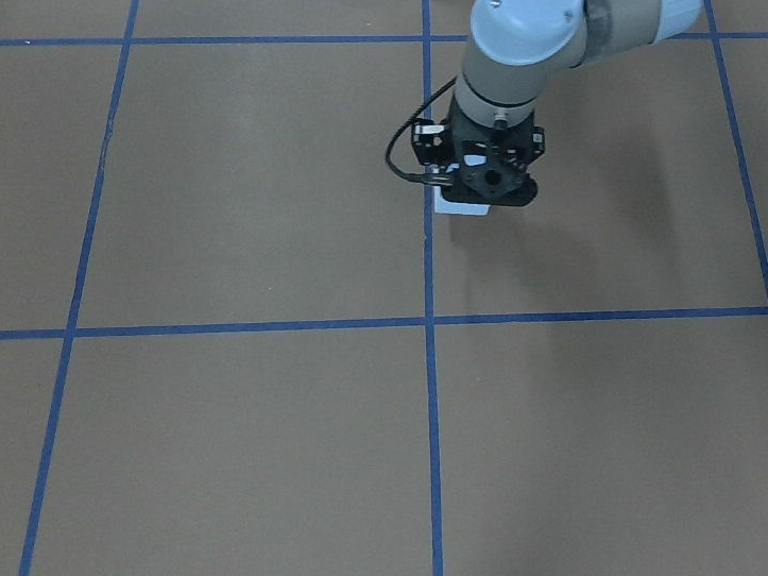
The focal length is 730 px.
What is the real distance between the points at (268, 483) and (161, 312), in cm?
22.8
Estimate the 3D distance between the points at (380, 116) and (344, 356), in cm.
31.8
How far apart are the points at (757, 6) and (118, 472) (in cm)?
100.6
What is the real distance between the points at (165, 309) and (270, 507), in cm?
25.0
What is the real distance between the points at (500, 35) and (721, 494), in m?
0.539
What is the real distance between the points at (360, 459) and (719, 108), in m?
0.632
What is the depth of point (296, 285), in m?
0.844
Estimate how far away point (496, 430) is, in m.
0.786
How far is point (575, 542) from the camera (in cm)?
74.6
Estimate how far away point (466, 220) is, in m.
0.881
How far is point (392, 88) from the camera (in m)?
0.964
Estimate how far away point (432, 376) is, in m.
0.812
